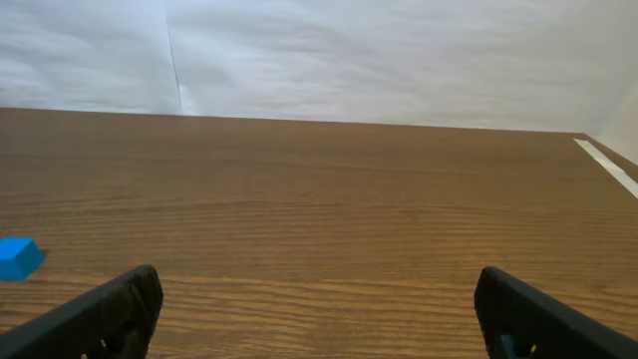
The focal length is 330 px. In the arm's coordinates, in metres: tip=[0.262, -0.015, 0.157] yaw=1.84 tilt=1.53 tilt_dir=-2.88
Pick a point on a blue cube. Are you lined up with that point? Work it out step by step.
Blue cube: at (21, 253)
Where the gripper would land if lowered vertically: below the image
Gap right in the image ≈ -0.261 m
Gap up in the image ≈ 0.141 m
Image right, in the arm's axes = (cos(yaw), sin(yaw)) = (cos(1.84), sin(1.84)) = (-0.266, 0.964)
Image up, in the arm's axes = (-sin(yaw), cos(yaw)) = (-0.964, -0.266)
Move = gap right × image right + gap up × image up = -0.261 × (-0.266, 0.964) + 0.141 × (-0.964, -0.266) = (-0.066, -0.289) m
Target = tip + move = (0.262, -0.015) + (-0.066, -0.289) = (0.196, -0.304) m
Distance to move = √((-0.066)² + (-0.289)²) = 0.296 m
Lined up (within 0.02 m)? 0.296 ≥ 0.02, so no
